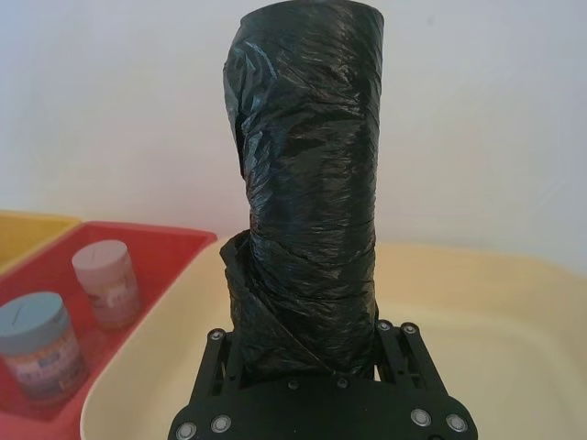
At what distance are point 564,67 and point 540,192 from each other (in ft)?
0.398

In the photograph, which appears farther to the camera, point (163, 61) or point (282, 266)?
point (163, 61)

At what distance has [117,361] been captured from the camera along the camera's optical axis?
24.4 centimetres

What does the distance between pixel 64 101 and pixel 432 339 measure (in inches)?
20.21

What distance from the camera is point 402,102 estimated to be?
0.368 metres

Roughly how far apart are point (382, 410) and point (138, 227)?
38.7cm

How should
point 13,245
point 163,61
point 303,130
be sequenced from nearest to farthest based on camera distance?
point 303,130 < point 163,61 < point 13,245

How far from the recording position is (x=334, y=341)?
0.390 feet

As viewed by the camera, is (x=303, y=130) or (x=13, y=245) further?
(x=13, y=245)

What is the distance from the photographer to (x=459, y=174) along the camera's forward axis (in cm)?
38.7

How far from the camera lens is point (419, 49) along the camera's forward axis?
0.345 meters

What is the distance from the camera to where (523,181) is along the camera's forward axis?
37.6 cm

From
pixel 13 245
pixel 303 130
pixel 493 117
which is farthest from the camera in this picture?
pixel 13 245

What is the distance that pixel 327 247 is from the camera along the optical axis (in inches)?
4.26

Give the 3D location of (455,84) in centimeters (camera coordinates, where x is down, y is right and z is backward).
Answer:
(-13.2, 15.8, -35.1)

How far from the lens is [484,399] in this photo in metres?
0.295

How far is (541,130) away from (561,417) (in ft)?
0.836

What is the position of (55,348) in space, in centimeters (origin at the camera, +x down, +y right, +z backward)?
(10.0, -18.4, -27.7)

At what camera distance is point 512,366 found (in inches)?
12.72

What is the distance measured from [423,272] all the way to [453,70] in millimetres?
202

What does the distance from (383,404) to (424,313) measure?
0.993 ft

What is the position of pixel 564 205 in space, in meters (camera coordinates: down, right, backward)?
(-0.014, 0.285, -0.378)

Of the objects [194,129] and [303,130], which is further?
[194,129]
